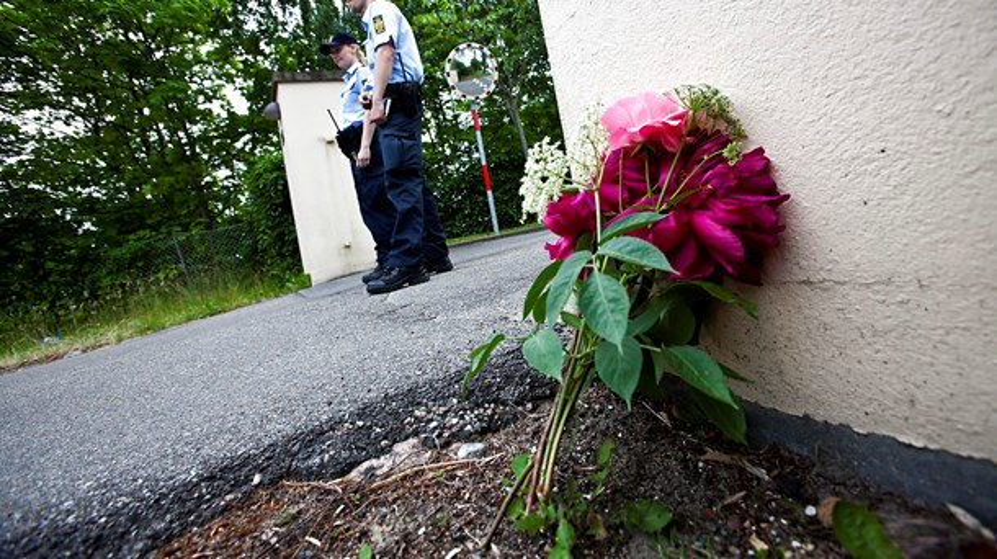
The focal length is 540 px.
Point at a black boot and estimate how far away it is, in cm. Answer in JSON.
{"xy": [397, 280], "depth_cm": 334.3}
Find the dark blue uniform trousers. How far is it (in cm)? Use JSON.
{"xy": [409, 195], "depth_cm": 338.5}
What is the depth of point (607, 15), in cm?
136.6
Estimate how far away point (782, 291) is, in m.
1.206
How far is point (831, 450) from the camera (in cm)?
117.7
